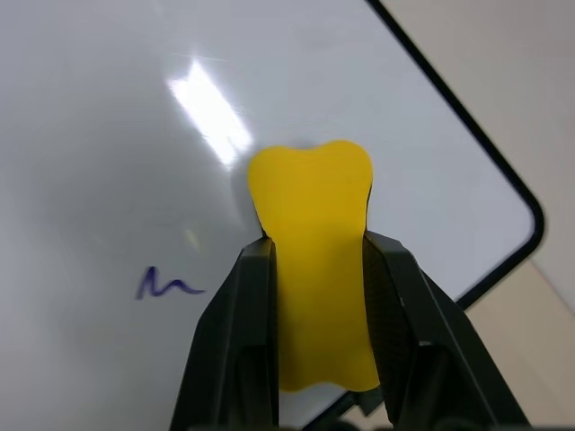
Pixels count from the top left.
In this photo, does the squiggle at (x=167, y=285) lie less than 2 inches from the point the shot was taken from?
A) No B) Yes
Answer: A
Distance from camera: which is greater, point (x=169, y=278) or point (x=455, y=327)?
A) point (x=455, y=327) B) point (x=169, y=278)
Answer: B
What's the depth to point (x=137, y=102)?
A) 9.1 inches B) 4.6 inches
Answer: B
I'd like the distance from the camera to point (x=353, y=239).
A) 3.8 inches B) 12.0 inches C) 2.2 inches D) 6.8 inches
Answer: A
